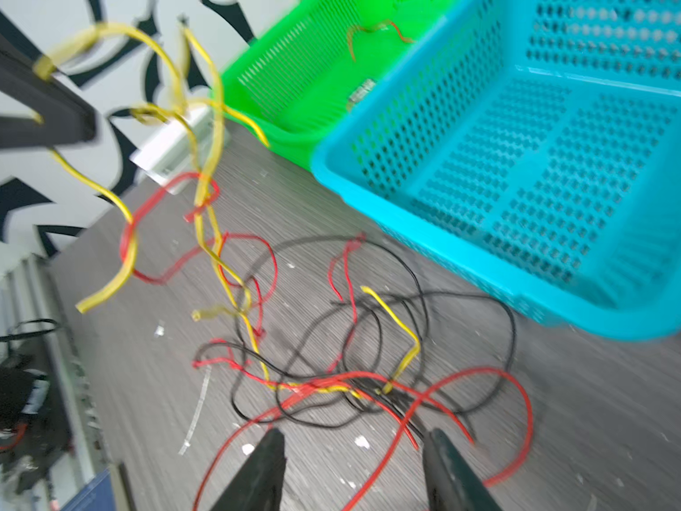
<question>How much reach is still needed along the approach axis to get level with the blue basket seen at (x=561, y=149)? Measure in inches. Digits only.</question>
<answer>10</answer>
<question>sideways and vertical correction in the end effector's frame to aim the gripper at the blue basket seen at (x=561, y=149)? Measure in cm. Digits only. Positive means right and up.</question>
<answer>20, 5</answer>
